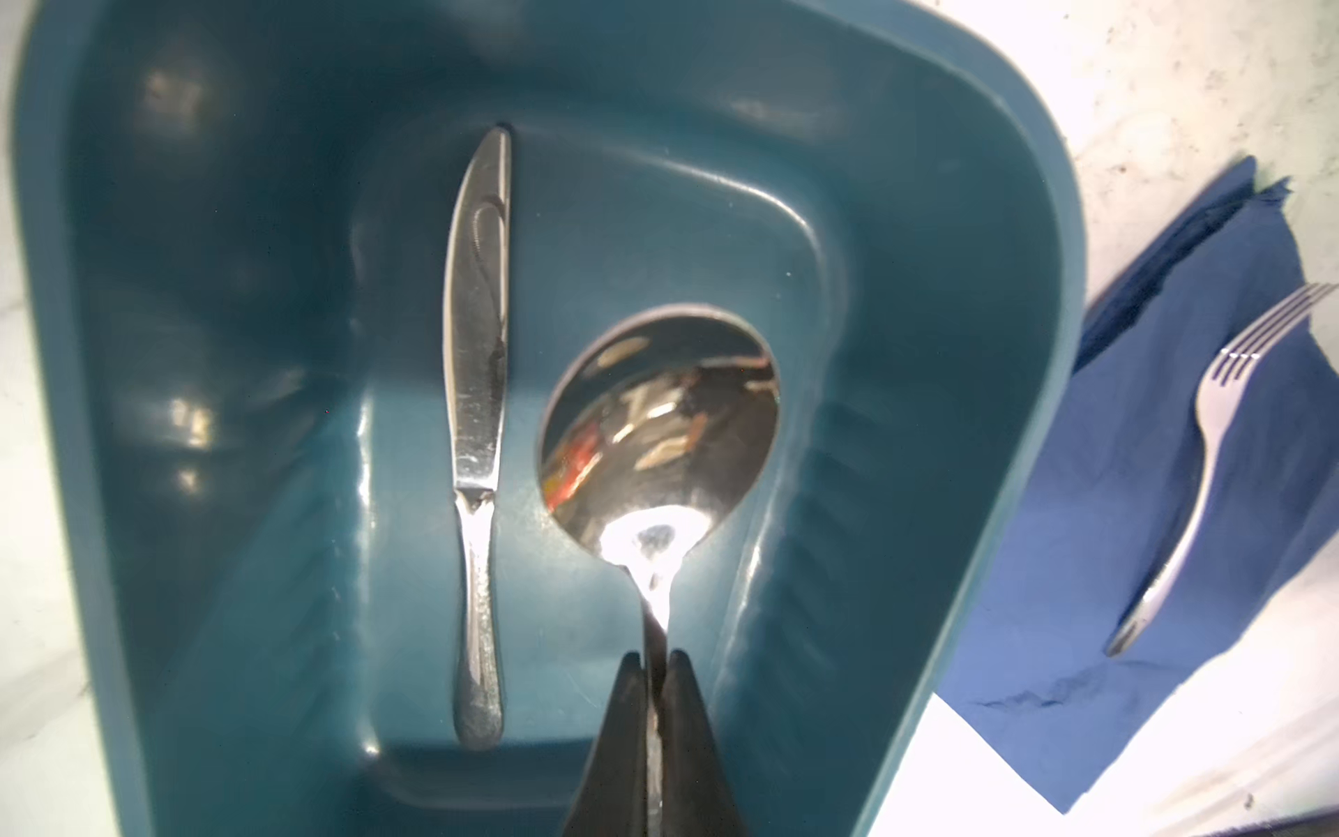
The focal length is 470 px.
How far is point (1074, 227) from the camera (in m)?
0.083
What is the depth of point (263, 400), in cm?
10.2
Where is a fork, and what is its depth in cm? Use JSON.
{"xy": [1211, 408], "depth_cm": 18.9}
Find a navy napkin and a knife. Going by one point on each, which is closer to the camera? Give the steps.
Navy napkin: pixel (1057, 704), depth ~ 22.5 cm
Knife: pixel (476, 248), depth ~ 12.7 cm
Depths: 12.7 < 22.5
Closer: knife
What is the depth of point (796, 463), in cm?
16.1
